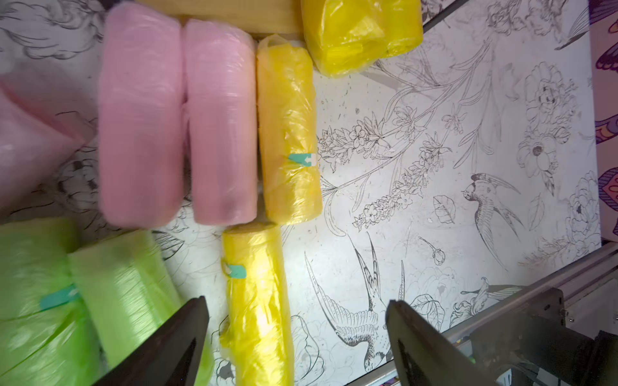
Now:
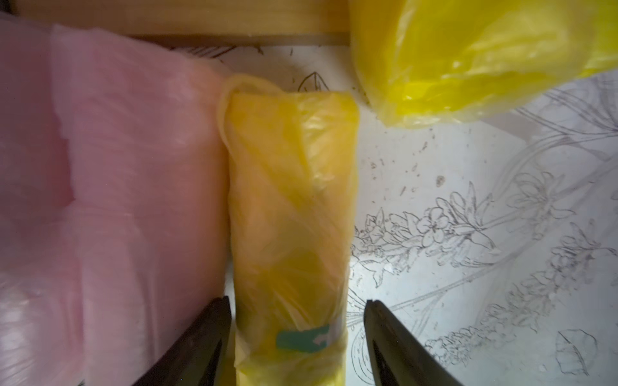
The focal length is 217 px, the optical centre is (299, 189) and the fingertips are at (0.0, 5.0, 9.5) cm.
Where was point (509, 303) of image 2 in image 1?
[404, 180]
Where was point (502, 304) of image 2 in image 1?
[401, 181]
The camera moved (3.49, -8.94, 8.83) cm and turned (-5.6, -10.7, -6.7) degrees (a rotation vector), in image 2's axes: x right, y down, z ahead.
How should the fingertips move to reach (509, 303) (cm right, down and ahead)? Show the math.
Match in image 1: (404, 180)
Lens distortion: small
Without the rotation = (404, 180) rotated by (5.6, 10.7, 6.7) degrees = (462, 173)
Disparity in y = 173 − 303 = -130 px
Pixels from centre = 173 − 189 = -16 px
Depth = (focal length × move down − pixels from centre × move ahead) ÷ disparity = (217 × (-8.94) − (-16) × 8.83) ÷ (-130) = (-1939.98 − (-141.28)) ÷ (-130) = -1798.7 ÷ (-130) = 13.8 cm
Right of the camera ≈ 13.4 cm
Down from the camera ≈ 6.8 cm
From the fingertips = (right, down, depth) − fingertips = (13.4, 6.8, 13.8) − (0.0, 5.0, 9.5) = (13.4, 1.8, 4.3) cm
Is that point where the fingertips would close? no
